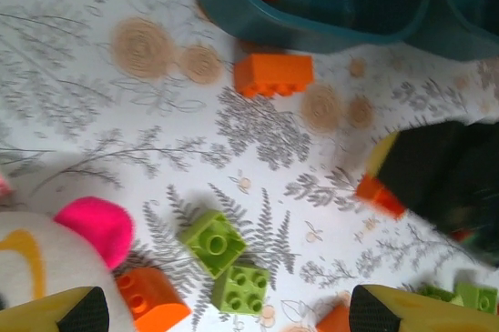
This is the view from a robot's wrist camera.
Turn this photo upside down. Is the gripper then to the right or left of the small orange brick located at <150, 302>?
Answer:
left
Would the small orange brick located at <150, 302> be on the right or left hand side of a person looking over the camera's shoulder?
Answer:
left
